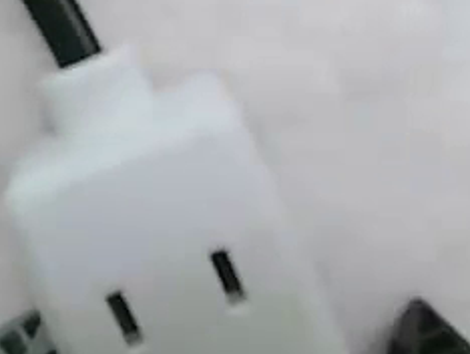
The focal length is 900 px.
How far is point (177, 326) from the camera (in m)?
0.110
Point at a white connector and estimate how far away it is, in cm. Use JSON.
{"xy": [181, 300], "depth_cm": 10.9}
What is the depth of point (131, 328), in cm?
11.3
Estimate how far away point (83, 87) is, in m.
0.110
